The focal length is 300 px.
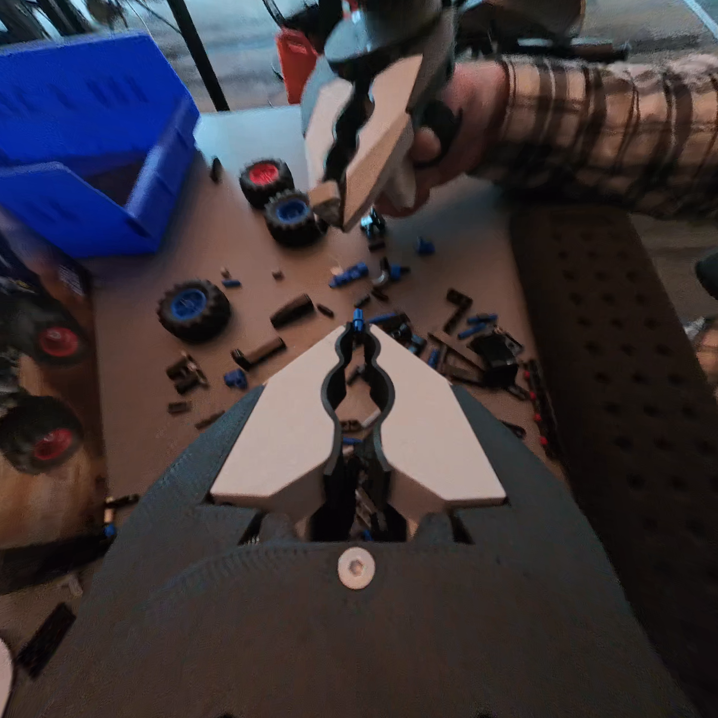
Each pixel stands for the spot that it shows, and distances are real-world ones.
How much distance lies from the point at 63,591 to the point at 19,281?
0.722 feet

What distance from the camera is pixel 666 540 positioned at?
0.528 ft

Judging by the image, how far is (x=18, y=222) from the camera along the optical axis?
24.8cm

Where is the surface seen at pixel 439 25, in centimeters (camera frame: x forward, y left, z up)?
(16.1, -4.3, 17.9)

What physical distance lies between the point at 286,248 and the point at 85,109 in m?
0.319

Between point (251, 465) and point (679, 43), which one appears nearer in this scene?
point (251, 465)

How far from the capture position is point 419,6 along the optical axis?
0.168 meters

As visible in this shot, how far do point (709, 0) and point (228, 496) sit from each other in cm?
339.7

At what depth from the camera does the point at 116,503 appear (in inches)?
8.29

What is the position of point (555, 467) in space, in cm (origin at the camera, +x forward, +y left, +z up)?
(20.0, -13.1, -7.2)

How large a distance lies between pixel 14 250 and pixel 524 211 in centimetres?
42.1

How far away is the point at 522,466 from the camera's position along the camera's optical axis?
0.070 m

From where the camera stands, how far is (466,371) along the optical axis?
22.6 centimetres

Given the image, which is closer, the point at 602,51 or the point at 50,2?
the point at 602,51

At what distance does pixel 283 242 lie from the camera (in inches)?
11.70

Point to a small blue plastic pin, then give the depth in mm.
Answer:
(357,318), 145 mm

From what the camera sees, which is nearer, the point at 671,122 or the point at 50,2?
the point at 671,122

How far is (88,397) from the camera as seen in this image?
0.241 m
